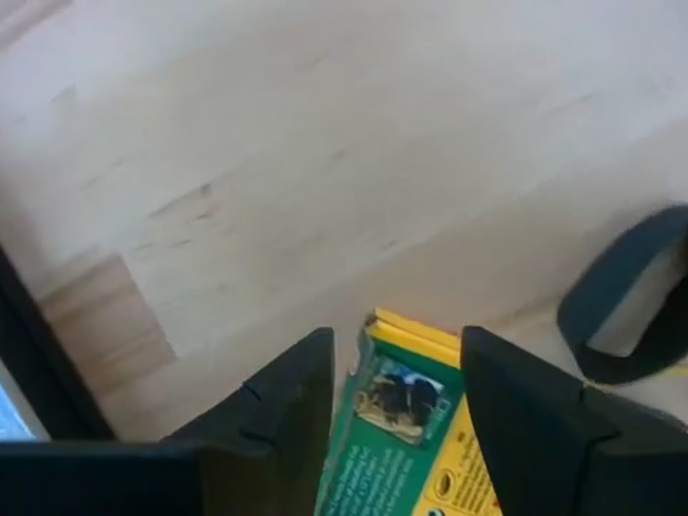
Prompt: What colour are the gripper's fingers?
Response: Black.

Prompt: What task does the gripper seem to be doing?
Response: It seems to be reaching for or picking up a green and yellow package.

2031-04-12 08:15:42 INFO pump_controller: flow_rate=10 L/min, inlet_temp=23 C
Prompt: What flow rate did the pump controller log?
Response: The pump controller logged a flow rate of 10 L/min.

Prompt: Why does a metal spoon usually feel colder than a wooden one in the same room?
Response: Metal conducts heat away from your hand faster than wood does.

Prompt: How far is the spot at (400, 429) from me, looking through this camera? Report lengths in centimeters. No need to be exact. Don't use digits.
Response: thirteen centimetres

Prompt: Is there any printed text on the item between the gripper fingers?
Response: Yes, there is.

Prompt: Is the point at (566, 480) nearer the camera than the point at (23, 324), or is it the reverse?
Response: the point at (566, 480)

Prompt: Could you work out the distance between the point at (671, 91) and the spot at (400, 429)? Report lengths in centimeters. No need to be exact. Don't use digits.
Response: twelve centimetres

